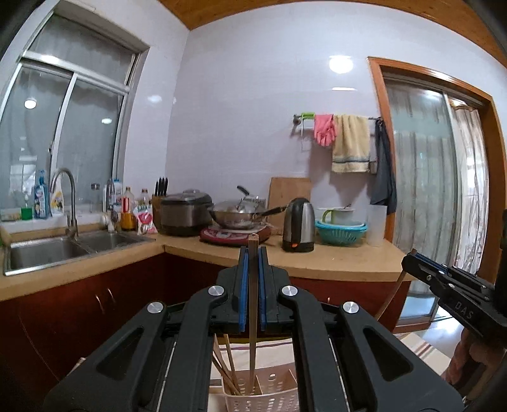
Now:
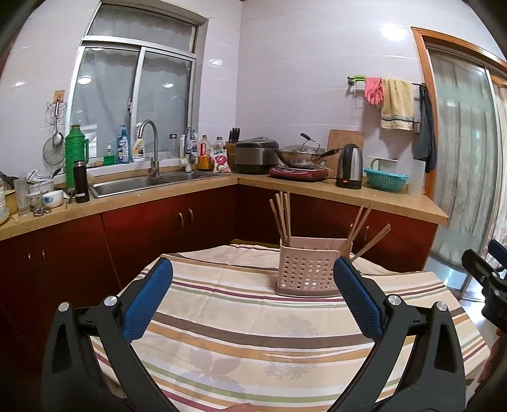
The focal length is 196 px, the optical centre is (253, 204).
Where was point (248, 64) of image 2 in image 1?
[184, 102]
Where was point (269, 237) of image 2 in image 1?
hidden
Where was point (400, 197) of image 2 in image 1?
[360, 253]
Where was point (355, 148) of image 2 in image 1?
[305, 203]
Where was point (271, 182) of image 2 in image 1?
[202, 252]
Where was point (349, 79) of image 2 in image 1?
[295, 118]
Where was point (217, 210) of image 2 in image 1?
[143, 286]
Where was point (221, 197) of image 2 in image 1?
[146, 270]
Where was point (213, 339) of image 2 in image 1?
out of view
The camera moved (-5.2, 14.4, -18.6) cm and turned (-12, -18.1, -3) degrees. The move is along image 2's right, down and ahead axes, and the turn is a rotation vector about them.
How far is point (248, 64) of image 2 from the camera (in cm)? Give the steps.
Same point in image 1: (184, 102)
Lens distortion: too large to triangulate
Estimated depth ≈ 159.2 cm
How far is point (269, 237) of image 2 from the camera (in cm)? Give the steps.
Same point in image 1: hidden, so can't triangulate
Estimated depth ≈ 111.7 cm
